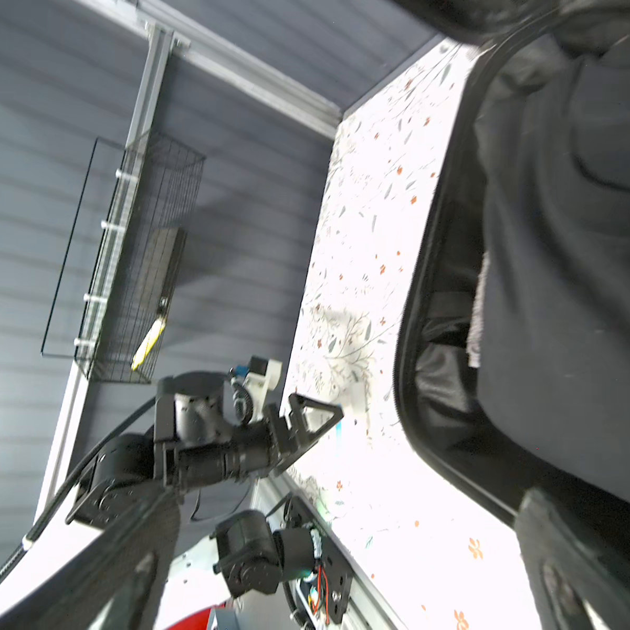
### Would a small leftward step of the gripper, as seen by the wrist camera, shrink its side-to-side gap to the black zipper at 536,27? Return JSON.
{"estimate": "no"}

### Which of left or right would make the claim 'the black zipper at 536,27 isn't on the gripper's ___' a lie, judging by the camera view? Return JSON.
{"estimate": "right"}

